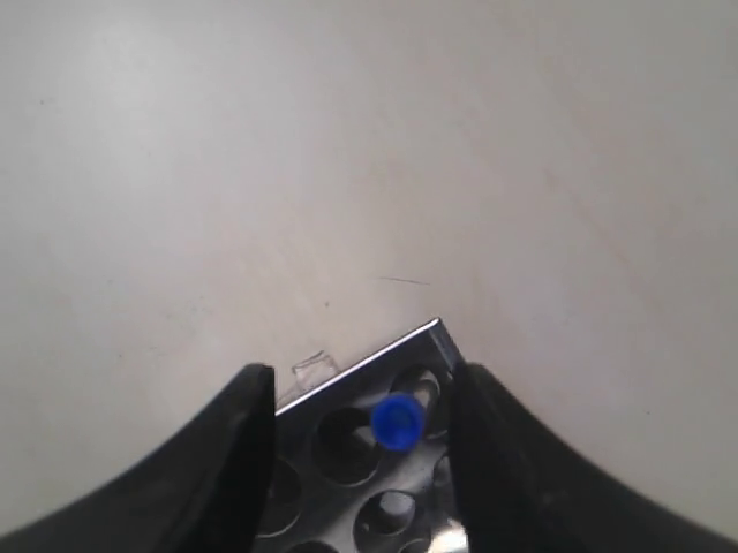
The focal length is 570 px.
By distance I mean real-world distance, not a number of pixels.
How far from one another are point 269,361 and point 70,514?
0.607ft

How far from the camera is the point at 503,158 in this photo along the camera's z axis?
271mm

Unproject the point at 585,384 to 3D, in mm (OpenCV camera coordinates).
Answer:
(96, 58, 251)

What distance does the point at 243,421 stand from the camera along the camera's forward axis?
0.297ft

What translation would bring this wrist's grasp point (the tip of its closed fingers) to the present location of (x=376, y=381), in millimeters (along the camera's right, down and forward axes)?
(3, 6, 45)

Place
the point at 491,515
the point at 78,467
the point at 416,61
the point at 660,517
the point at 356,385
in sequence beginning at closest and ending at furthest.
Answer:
1. the point at 660,517
2. the point at 491,515
3. the point at 356,385
4. the point at 78,467
5. the point at 416,61

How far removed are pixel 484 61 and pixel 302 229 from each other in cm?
12.3

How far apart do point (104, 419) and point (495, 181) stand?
203mm

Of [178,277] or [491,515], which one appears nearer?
[491,515]

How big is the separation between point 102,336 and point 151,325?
22mm

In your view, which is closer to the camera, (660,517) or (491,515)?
(660,517)

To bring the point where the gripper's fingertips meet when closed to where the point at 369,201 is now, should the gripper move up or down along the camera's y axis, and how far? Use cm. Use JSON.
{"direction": "up", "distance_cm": 5.6}

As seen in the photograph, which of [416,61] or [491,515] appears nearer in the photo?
[491,515]

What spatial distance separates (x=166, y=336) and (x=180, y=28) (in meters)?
0.152

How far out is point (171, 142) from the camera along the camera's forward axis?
27.0 centimetres

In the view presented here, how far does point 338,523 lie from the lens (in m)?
0.158

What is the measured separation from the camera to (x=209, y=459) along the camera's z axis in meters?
0.079

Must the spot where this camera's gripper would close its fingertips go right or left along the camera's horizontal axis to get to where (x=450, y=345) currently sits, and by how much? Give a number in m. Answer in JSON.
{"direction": "right", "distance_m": 0.025}

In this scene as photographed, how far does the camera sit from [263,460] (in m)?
0.107

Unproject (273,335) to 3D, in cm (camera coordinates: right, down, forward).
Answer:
(-4.1, 3.7, 25.2)

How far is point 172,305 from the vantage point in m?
0.254

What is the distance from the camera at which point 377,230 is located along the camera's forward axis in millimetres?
263

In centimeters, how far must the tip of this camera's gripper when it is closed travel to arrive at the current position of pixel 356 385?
4.5

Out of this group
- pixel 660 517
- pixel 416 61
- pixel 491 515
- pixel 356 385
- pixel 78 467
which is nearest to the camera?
pixel 660 517

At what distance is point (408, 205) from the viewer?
265 mm

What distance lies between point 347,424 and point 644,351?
6.15 inches

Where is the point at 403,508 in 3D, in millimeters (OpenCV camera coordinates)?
(10, 73, 162)
